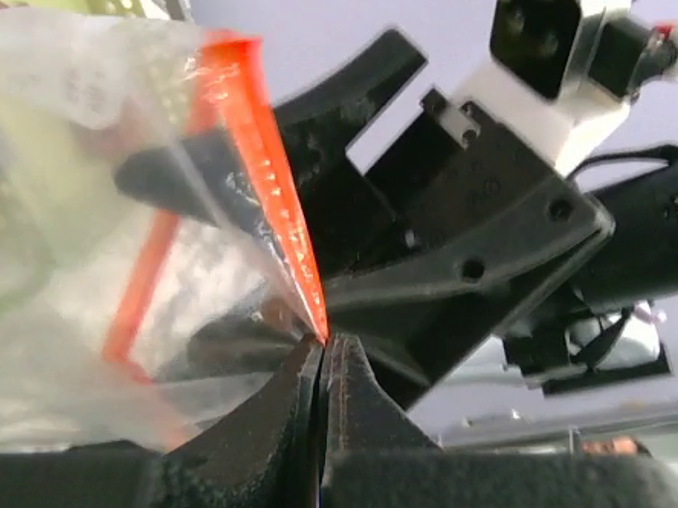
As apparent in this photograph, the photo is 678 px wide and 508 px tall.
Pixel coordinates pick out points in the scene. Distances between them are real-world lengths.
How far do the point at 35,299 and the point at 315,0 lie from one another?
2.264 ft

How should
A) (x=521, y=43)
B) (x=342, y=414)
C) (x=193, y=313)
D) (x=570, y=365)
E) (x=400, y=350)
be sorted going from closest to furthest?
(x=342, y=414), (x=193, y=313), (x=400, y=350), (x=521, y=43), (x=570, y=365)

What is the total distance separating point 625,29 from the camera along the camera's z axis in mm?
191

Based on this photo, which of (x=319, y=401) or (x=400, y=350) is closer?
(x=319, y=401)

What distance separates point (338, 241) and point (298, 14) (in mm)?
614

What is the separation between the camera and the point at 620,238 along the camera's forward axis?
24.6 centimetres

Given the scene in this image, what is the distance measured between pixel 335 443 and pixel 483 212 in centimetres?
14.1

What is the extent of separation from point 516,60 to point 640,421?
69.3 centimetres

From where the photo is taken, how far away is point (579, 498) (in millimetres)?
31

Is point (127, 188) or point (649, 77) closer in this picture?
point (127, 188)

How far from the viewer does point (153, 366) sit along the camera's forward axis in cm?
15.6

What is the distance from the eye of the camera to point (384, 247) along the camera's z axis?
0.748 feet

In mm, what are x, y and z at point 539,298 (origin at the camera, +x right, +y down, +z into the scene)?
(64, 14, 189)

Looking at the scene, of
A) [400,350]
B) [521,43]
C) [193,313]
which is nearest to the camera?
[193,313]

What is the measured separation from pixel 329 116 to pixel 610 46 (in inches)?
3.88

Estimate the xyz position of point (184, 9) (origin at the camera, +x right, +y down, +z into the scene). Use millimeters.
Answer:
(-133, -209, 521)

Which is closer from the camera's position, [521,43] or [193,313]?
[193,313]

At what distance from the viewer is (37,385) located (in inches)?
6.32

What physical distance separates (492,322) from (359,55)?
0.12 metres

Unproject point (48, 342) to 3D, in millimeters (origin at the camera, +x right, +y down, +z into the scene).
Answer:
(-77, 24, 160)

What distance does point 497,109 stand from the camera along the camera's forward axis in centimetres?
22.7

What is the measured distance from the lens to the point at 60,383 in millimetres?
159

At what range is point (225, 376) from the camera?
15.6 cm
